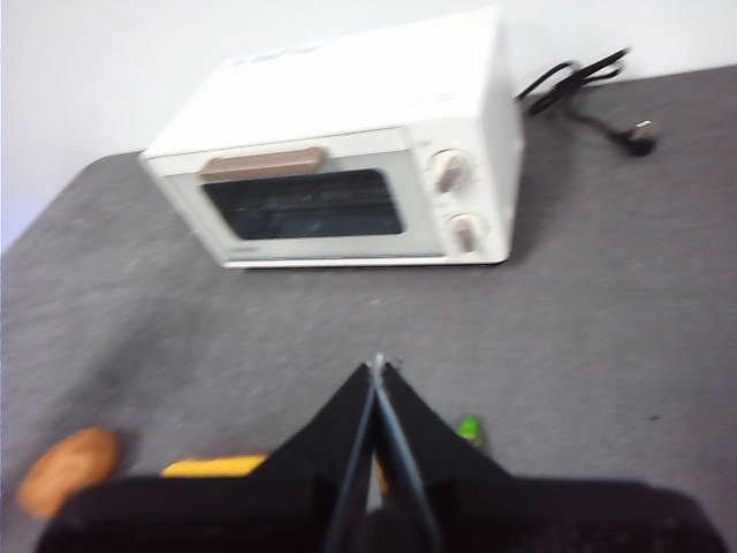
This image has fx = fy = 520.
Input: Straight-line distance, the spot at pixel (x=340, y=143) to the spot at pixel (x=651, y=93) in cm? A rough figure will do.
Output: 47 centimeters
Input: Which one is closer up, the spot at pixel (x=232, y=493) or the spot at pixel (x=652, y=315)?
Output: the spot at pixel (x=232, y=493)
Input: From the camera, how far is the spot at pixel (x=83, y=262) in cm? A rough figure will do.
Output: 82 centimeters
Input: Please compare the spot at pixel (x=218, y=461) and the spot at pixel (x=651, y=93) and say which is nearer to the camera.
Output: the spot at pixel (x=218, y=461)
